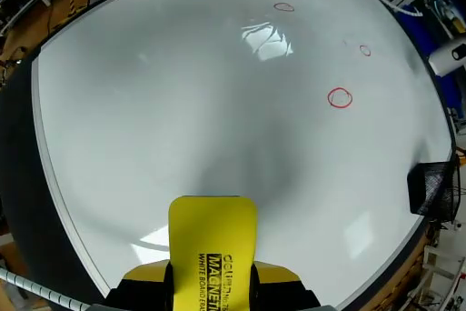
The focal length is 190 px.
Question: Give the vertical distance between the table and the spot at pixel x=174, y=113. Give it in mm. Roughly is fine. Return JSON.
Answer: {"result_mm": 0}

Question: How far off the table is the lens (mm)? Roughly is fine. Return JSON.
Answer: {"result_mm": 177}

